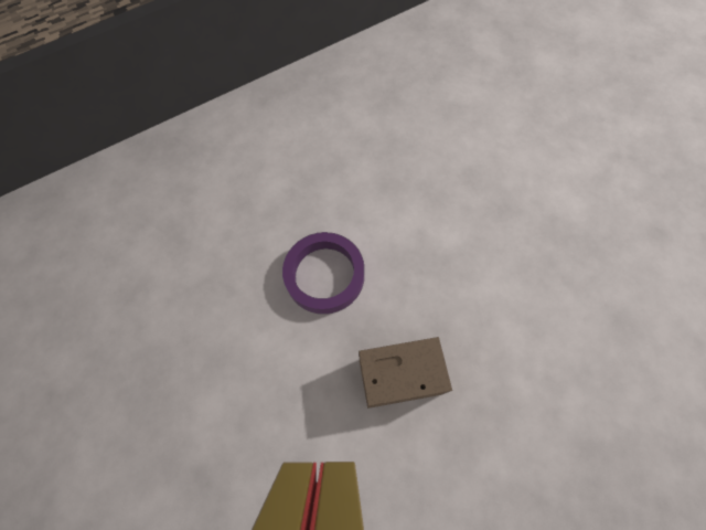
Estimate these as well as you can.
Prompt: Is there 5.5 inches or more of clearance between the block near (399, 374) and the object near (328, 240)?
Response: no

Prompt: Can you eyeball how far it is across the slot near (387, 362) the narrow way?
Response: 0.4 inches

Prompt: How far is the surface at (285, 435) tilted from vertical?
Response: 90°

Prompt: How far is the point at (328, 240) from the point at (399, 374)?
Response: 7.6 inches

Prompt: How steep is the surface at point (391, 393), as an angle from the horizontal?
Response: 0°

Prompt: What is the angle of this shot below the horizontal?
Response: 68°

